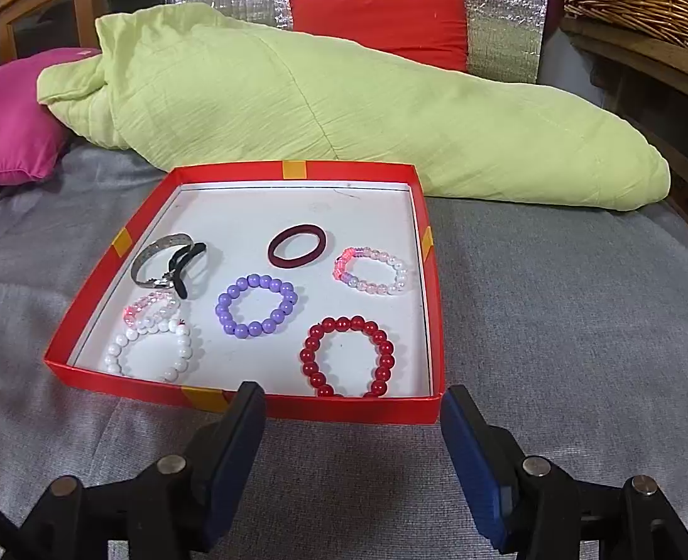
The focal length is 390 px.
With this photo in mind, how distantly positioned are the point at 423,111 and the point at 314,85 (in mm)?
118

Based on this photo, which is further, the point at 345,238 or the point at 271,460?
the point at 345,238

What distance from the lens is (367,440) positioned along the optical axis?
0.20 metres

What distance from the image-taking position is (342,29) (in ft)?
2.45

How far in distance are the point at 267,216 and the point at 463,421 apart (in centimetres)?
29.7

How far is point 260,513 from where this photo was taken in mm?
166

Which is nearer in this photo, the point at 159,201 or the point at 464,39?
the point at 159,201

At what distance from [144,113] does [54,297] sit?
23.2 centimetres

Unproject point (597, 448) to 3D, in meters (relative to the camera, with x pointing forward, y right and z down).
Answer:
(0.181, 0.154, 0.101)

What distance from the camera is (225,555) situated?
147 mm

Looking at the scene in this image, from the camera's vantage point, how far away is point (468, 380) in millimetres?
226

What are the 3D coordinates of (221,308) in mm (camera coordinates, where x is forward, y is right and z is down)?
(263, -87, 20)

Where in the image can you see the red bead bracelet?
(346, 357)

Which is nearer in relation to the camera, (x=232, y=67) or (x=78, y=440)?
(x=78, y=440)

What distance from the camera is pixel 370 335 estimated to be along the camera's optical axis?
24.6cm

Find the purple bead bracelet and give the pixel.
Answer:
[256,304]

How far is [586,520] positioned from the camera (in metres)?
0.06

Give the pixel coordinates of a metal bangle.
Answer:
(157,258)

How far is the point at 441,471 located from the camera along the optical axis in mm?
182

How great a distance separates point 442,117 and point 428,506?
0.35 m
